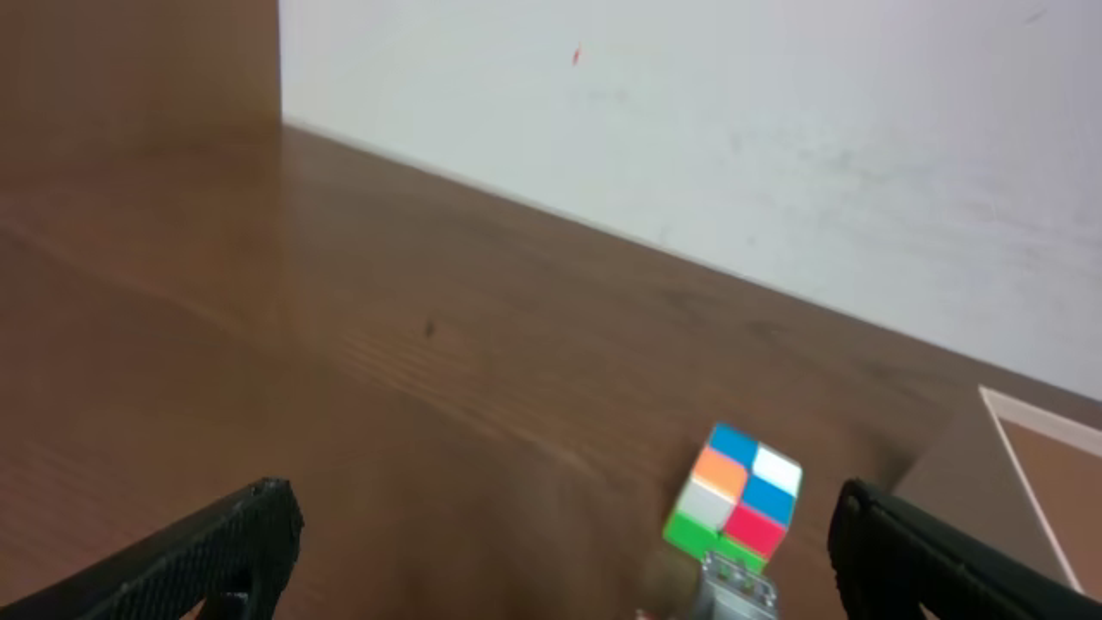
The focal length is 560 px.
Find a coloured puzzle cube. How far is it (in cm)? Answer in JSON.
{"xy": [736, 502], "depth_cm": 27.0}
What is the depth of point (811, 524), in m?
0.333
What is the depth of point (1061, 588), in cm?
6.0
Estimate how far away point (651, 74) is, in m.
0.533
